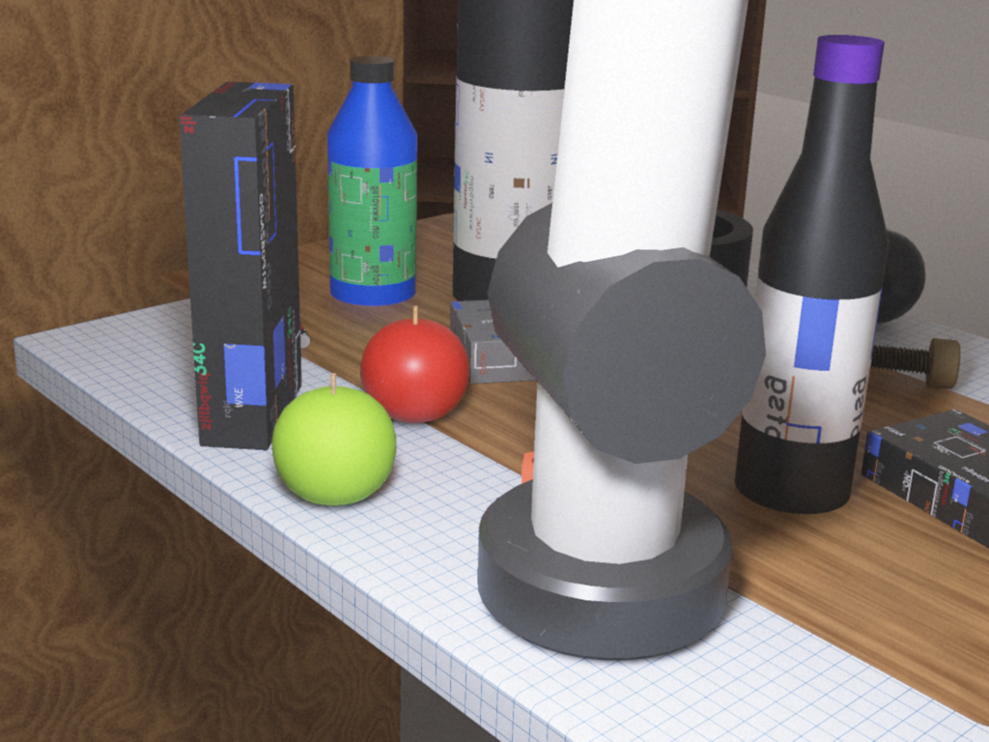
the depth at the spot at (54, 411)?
1215 millimetres
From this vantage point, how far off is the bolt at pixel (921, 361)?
826 millimetres
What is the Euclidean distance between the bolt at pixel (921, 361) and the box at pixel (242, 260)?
421 millimetres
